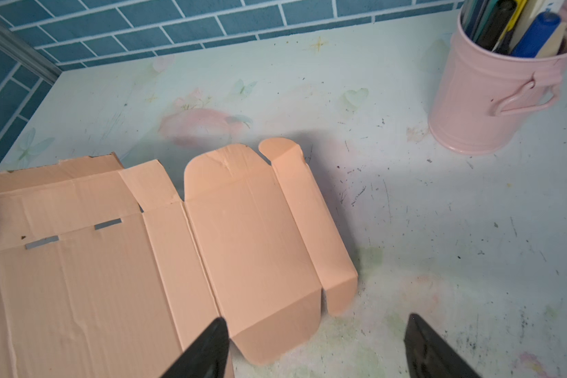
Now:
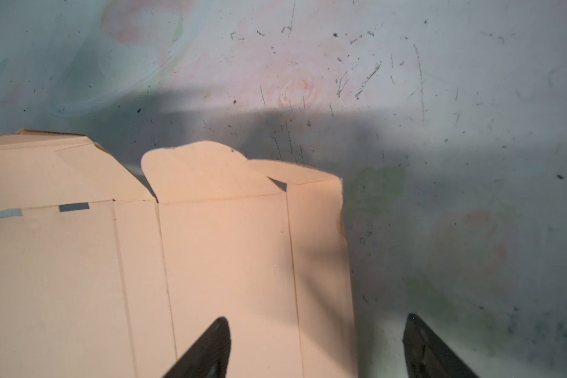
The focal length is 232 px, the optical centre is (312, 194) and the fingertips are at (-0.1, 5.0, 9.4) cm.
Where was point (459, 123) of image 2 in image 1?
[409, 225]
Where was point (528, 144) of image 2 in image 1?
[443, 239]
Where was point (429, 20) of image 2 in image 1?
[390, 168]
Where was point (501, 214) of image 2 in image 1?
[434, 277]
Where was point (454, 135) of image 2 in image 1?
[407, 232]
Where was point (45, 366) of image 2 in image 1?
out of view
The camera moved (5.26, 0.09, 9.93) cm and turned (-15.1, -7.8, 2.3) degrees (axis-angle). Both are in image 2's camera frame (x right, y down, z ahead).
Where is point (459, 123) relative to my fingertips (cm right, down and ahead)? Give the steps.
In image 1: (409, 225)
Lens distortion: small, but non-square pixels can throw off triangulation
Depth ≈ 13.7 cm
Right of the camera ≈ 8.6 cm
Down from the camera ≈ -4.0 cm
From the fingertips = (right, down, depth) − fingertips = (8.6, -4.0, 13.7) − (-0.1, 5.0, 9.4) = (8.7, -9.0, 4.3) cm
Between the fingers? no
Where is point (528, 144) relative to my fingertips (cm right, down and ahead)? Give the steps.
In image 1: (443, 239)
Lens distortion: small
With the camera's turn undone = (443, 239) rotated by (15.1, 7.8, -2.3) degrees = (487, 172)
Parallax in x = 487 − 528 = -41 px
Pixels from centre = 487 − 312 = 175 px
Depth = (focal length × move right − pixels from centre × move ahead) / parallax = (232 × 5.26 − 175 × 9.93) / (-41) = (1220.32 − 1737.75) / (-41) = -517.43 / (-41) = 12.6 cm
Right of the camera = (x − centre x) × depth / focal length = (528 − 312) × 12.6 / 232 = 11.7 cm
Down from the camera = (y − centre y) × depth / focal length = (144 − 194) × 12.6 / 232 = -2.7 cm
From the fingertips = (right, down, depth) − fingertips = (11.7, -2.7, 12.6) − (-0.1, 5.0, 9.4) = (11.8, -7.7, 3.2) cm
Between the fingers? no
